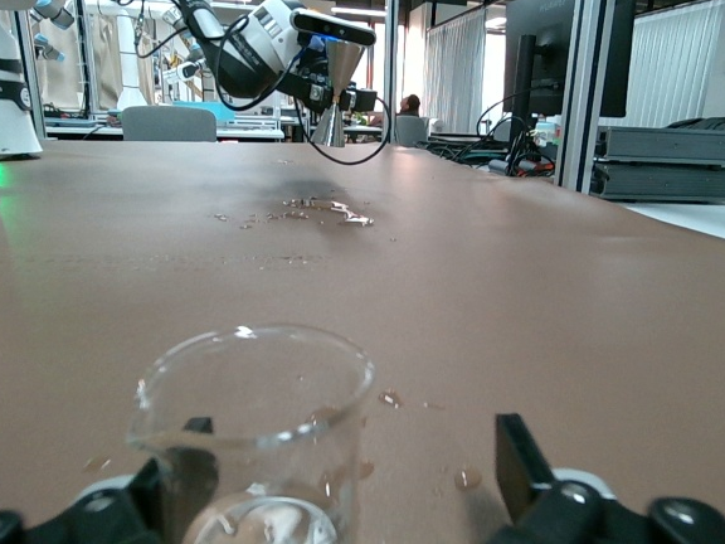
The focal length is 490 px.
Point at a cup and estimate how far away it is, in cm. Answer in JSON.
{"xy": [280, 389], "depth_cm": 21.6}
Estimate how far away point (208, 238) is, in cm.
45.4
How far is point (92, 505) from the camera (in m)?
0.101
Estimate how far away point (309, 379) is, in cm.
22.6
